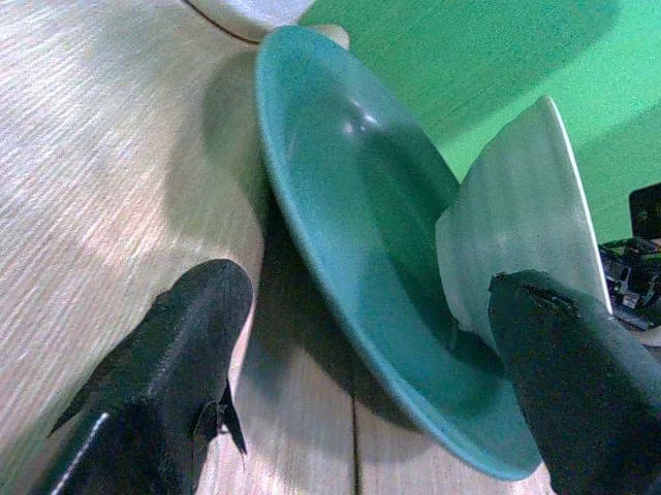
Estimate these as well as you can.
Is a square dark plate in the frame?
No
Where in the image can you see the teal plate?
(351,196)
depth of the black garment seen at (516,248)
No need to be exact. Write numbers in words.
No black garment in this image
